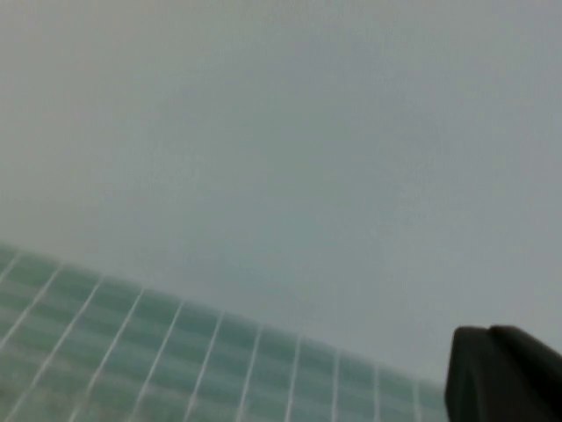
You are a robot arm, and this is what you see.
The distance from the camera to the spot at x=275, y=305 is fifty-nine centimetres.
From where the picture was taken, the spot at x=44, y=294 is about fifty-nine centimetres away.
Comparing how far the spot at x=202, y=200 and the spot at x=434, y=77 are from the camera, the farther is the spot at x=202, y=200.
Measured point to point, the spot at x=44, y=294 and the spot at x=434, y=77 are forty-six centimetres apart.
The distance of the spot at x=202, y=200 from the spot at x=275, y=305 is about fifteen centimetres.
Seen from the camera, the spot at x=198, y=146 lies at a depth of forty-nine centimetres.
The spot at x=299, y=262 sits fifty-four centimetres from the camera.
